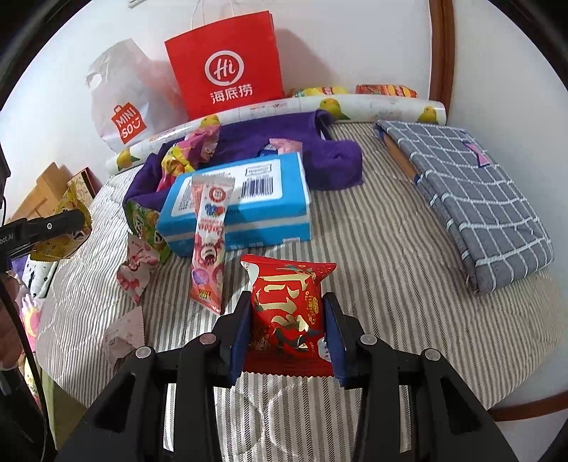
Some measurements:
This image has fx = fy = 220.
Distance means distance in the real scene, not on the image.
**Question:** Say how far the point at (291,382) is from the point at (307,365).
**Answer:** ~69 millimeters.

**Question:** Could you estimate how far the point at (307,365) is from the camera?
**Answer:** ~97 millimeters.

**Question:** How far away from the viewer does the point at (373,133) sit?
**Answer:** ~380 millimeters.

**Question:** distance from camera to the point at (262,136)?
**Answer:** ~391 millimeters.

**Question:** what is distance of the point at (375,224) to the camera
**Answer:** ~233 millimeters.

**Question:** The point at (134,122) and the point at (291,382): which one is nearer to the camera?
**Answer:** The point at (291,382).

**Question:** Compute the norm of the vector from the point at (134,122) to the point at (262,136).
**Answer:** ~327 millimeters.

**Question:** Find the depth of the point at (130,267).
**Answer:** ~205 millimeters.

